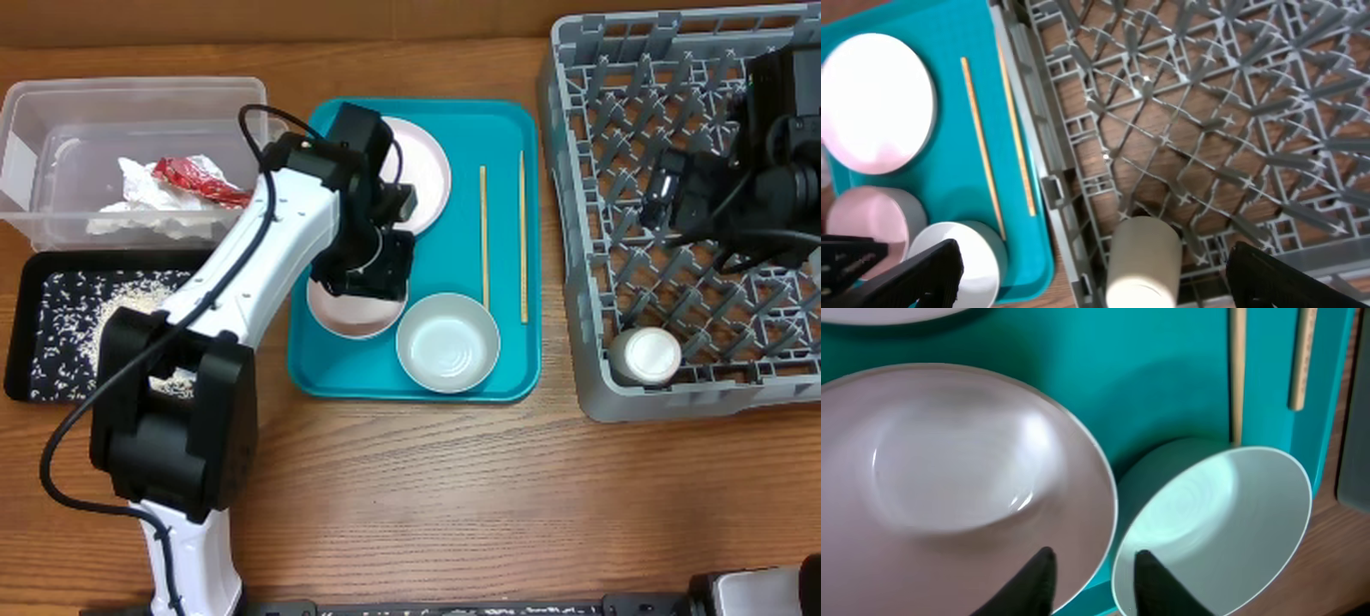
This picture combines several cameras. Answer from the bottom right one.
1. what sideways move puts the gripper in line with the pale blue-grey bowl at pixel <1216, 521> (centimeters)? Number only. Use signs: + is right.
+8.7
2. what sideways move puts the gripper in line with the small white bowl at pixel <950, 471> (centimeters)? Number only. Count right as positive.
-7.0
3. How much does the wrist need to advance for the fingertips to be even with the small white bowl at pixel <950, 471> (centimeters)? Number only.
4.8
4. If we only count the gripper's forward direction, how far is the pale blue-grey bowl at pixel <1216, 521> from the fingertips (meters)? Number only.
0.091
